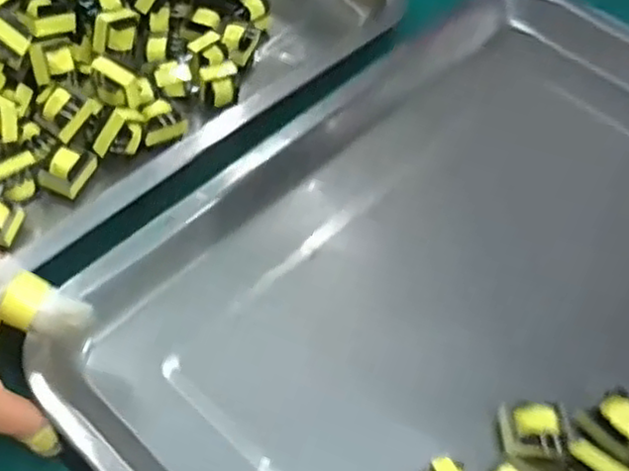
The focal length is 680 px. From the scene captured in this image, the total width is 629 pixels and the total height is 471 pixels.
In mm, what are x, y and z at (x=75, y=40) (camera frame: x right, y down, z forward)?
(-130, -104, 359)

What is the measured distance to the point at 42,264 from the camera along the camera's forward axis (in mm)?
284

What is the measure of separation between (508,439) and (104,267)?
0.613 feet

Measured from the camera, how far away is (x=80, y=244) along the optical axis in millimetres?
299

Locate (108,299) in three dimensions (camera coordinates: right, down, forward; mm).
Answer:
(-94, 29, 294)

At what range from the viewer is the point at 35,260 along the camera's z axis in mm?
282

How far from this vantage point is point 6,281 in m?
0.24

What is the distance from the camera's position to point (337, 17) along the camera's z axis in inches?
17.33

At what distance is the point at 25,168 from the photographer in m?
0.32

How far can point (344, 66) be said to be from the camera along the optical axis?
39.1cm

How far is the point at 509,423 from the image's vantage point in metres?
0.28

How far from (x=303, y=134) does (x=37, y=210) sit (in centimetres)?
14.2

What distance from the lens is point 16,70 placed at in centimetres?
34.8

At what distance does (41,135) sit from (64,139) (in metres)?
0.02

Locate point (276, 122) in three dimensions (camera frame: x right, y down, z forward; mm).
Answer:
(-22, -58, 361)

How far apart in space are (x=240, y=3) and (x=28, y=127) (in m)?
0.15
